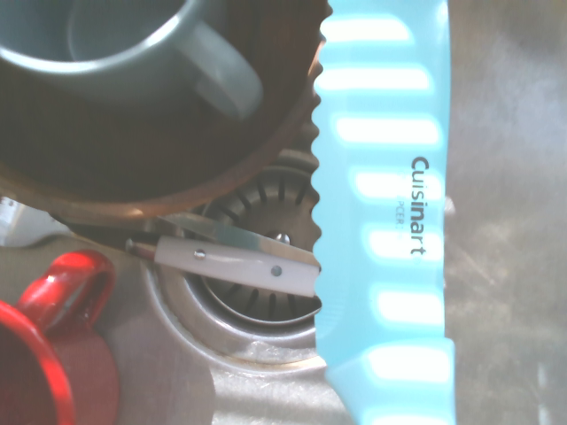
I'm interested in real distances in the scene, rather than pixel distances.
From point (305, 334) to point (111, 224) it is 0.10 m.
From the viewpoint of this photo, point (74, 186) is 0.23 m away.
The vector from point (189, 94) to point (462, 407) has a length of 0.17 m.
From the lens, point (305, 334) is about 0.24 m away.
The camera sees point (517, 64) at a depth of 0.25 m.
